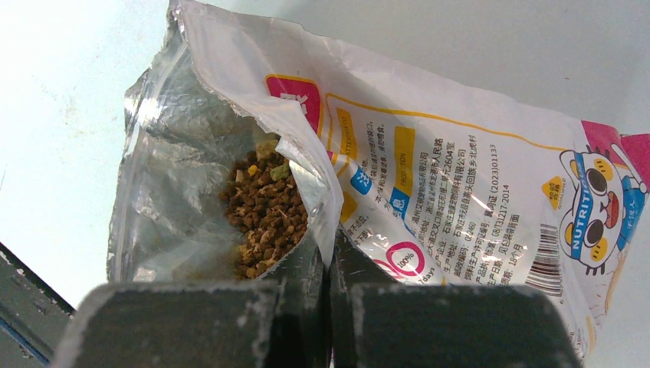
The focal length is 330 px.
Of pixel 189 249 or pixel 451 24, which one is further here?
pixel 451 24

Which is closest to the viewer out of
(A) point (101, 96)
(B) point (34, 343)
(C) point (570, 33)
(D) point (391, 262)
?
(D) point (391, 262)

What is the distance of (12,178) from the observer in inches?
13.64

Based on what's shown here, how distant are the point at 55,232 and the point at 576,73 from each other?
530 mm

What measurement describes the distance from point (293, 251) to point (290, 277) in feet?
0.07

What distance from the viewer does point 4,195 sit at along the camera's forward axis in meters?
0.35

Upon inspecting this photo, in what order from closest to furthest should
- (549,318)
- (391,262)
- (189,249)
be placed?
(549,318), (391,262), (189,249)

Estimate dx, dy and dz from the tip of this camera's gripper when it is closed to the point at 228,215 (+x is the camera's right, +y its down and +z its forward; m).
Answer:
(-0.082, 0.008, 0.124)

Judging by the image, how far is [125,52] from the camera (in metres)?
0.32

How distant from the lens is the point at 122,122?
329mm

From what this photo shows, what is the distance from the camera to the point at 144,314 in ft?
0.11

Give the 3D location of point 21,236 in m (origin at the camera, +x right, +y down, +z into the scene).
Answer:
(-0.329, 0.056, 0.351)

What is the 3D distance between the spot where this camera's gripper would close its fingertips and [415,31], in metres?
0.23

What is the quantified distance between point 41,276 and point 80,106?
18.8cm

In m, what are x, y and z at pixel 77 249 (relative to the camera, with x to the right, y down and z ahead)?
(-0.265, 0.069, 0.345)

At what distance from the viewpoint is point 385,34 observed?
0.973 ft

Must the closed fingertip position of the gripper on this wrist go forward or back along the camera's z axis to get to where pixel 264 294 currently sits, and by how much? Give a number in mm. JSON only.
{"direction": "back", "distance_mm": 114}

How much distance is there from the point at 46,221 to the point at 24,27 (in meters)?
0.20

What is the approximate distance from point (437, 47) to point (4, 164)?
454mm

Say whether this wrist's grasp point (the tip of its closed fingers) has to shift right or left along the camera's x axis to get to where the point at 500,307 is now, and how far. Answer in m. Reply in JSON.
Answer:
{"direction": "right", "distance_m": 0.018}

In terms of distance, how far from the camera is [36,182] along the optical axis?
344 millimetres

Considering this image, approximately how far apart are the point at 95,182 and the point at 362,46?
301 millimetres

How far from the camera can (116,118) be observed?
0.33 metres

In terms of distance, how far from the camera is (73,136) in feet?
1.10

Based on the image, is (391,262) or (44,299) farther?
(44,299)

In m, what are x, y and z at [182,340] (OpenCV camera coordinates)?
(-0.014, 0.015, 0.031)

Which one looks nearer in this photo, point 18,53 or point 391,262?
point 391,262
